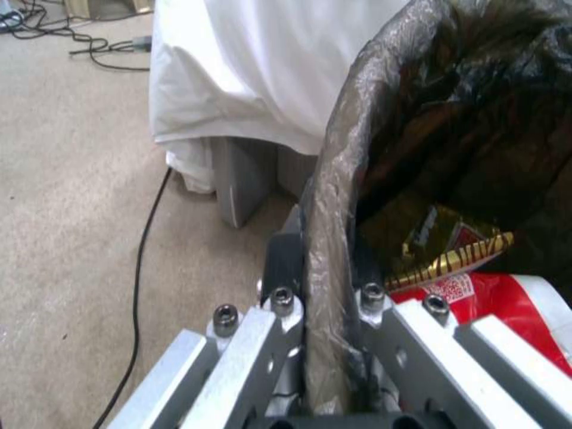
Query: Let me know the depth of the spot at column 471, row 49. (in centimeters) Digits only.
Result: 14.5
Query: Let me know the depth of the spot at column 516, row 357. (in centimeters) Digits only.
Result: 7.3
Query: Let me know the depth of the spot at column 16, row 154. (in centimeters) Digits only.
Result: 64.3
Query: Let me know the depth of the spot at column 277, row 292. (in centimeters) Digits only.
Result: 10.1
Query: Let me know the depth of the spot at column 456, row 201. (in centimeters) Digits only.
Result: 19.3
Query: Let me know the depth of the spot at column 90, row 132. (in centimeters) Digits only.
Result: 70.6
